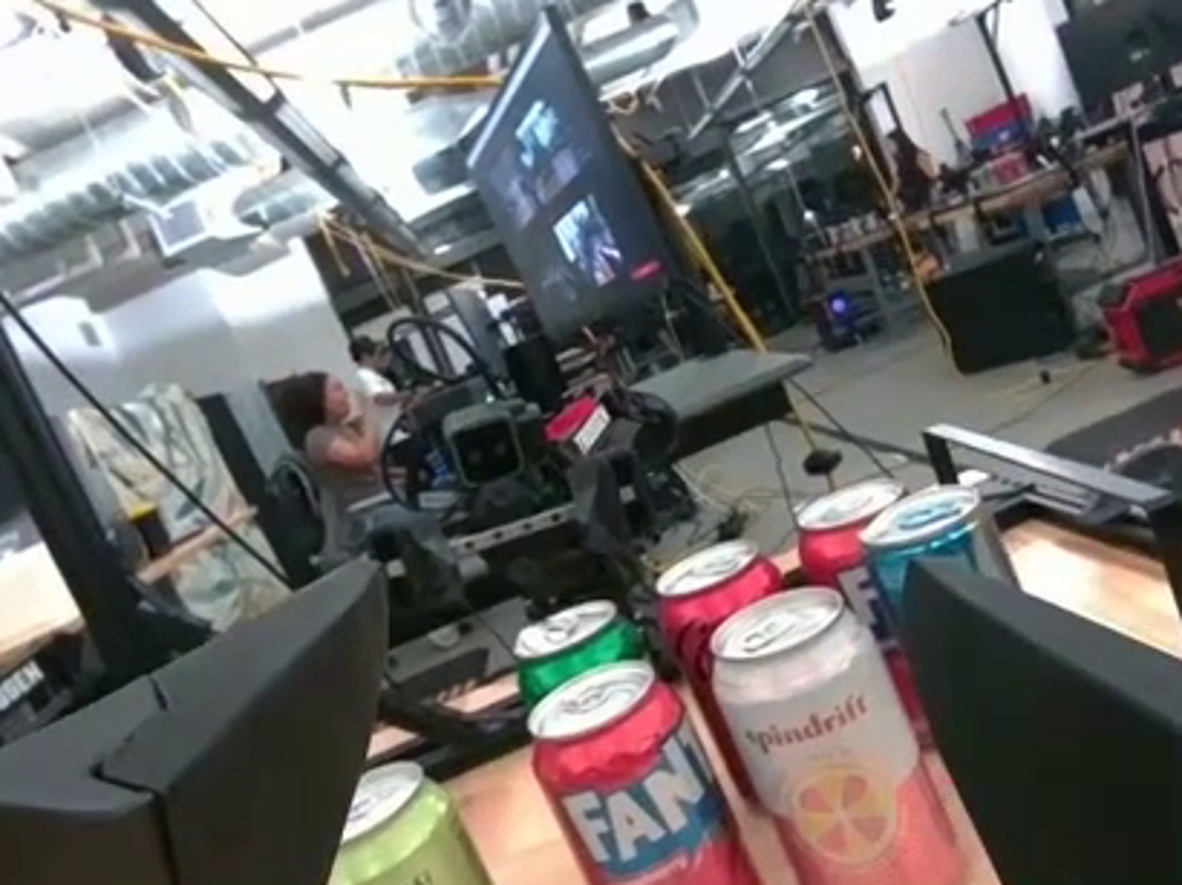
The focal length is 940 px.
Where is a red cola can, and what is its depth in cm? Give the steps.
Position in the image: (627, 782)
Endpoints: (577, 856), (720, 788)
Span in pixels = sqrt((720 - 577)**2 + (856 - 788)**2) = 158 px
Real span ~ 6.1 cm
Distance = focal length * real span / span in pixels = 940 * 6.1 / 158 = 36.3 cm
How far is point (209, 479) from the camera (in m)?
3.59
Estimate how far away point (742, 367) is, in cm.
133.3
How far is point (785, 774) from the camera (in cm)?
34.5
